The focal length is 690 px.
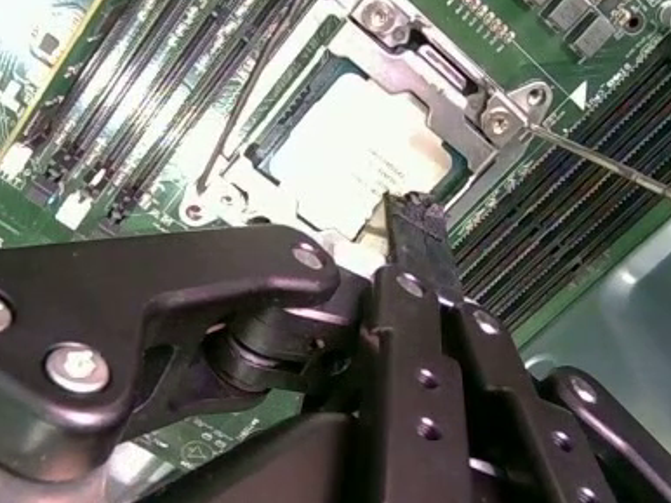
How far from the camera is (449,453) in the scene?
0.080 meters

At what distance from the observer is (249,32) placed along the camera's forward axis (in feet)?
0.630

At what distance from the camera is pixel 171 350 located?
0.101 m

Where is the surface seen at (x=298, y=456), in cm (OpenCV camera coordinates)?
(-0.4, 2.4, 7.9)

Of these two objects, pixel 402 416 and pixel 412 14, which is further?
pixel 412 14

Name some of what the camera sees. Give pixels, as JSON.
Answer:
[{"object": "thin locking lever", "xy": [631, 174]}]

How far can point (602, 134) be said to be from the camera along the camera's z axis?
0.206 metres

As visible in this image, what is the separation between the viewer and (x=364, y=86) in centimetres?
19.3

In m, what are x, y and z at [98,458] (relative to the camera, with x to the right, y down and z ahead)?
(-0.025, 0.021, 0.071)

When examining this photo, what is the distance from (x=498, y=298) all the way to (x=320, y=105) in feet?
0.293

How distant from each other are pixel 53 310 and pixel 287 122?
5.20 inches

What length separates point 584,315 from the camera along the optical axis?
0.749 feet

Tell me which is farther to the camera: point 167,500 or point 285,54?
point 285,54

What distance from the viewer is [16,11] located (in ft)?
0.627

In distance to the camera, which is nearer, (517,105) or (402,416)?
(402,416)

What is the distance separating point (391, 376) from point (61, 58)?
0.396 feet

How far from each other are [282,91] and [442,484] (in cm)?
14.6

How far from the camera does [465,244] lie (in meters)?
0.223
